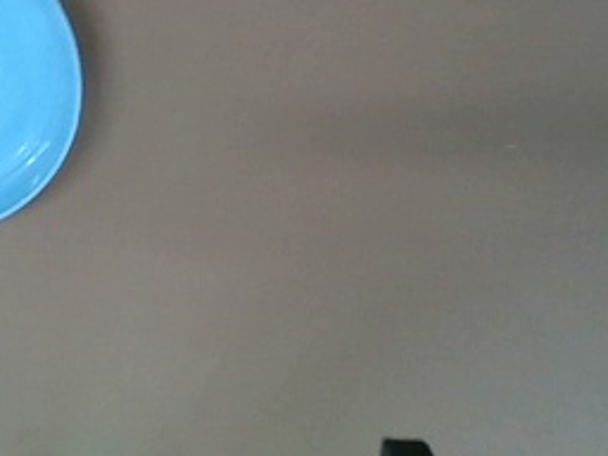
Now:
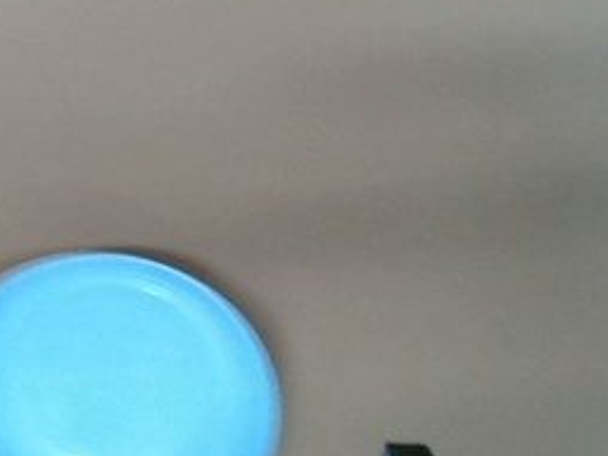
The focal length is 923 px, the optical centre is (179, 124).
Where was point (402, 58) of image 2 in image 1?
out of view
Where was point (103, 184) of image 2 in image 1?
out of view
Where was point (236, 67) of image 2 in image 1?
out of view
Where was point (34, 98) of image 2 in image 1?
out of view
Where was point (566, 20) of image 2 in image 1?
out of view
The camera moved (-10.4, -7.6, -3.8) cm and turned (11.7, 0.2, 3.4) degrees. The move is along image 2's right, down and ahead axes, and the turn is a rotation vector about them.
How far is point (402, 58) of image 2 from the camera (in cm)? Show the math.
Same point in image 1: out of view, so can't triangulate
Estimated depth ~ 50.4 cm
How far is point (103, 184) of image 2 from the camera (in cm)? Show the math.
Same point in image 1: out of view, so can't triangulate
Estimated depth ~ 52.1 cm
